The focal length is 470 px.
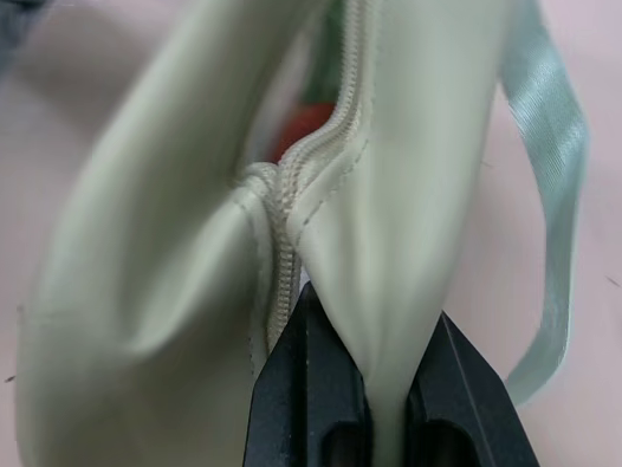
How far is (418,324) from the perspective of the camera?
0.065 metres

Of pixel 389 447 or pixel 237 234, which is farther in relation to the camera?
pixel 237 234

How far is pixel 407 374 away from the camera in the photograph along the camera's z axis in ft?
0.209

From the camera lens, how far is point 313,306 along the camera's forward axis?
7.1 centimetres

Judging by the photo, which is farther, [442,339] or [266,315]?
[266,315]

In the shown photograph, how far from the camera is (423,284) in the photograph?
0.215 ft

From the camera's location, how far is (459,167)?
0.230ft

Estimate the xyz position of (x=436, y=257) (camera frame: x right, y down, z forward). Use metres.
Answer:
(0.018, 0.003, 0.066)

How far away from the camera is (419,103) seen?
2.92 inches

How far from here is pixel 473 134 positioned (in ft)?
0.234

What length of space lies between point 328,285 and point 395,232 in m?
0.013

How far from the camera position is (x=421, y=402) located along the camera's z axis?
0.199 ft

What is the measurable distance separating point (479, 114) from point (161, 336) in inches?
2.40

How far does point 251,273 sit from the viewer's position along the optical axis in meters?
0.087

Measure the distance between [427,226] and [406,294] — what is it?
1.0cm

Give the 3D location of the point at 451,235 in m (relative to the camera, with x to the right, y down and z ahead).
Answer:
(0.020, 0.000, 0.068)

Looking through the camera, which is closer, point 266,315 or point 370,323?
point 370,323

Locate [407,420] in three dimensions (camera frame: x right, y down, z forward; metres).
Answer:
(0.013, 0.025, 0.063)

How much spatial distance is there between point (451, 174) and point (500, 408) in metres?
0.033
